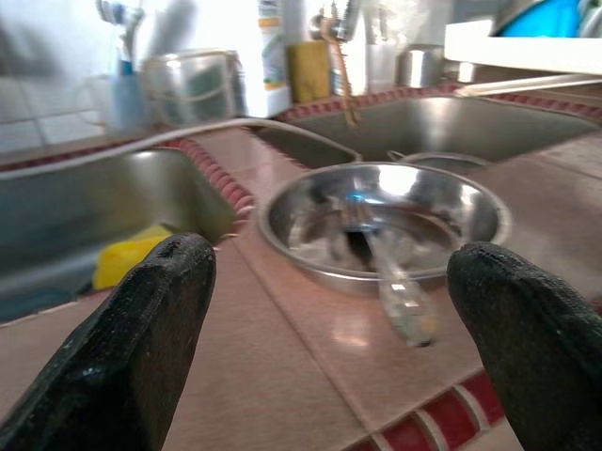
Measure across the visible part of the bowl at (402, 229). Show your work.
Real span ≈ 13.3 cm
Endpoints: (261, 229), (509, 229)
Span in pixels = 509 - 261 = 248 px
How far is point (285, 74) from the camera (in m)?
0.56
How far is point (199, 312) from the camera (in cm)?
9.2
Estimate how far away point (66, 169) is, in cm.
46.7
